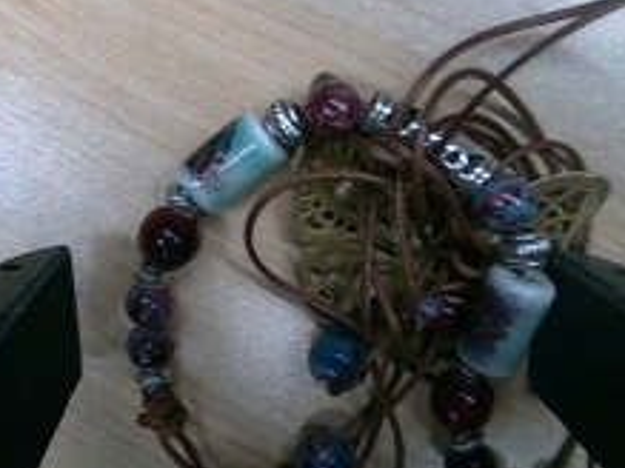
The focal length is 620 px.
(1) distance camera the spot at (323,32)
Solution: roughly 9.6 cm
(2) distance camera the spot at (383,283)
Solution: roughly 9.4 cm
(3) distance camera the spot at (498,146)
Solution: roughly 9.7 cm
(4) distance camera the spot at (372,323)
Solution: roughly 9.4 cm
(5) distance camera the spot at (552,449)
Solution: roughly 10.7 cm
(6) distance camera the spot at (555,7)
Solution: roughly 9.7 cm
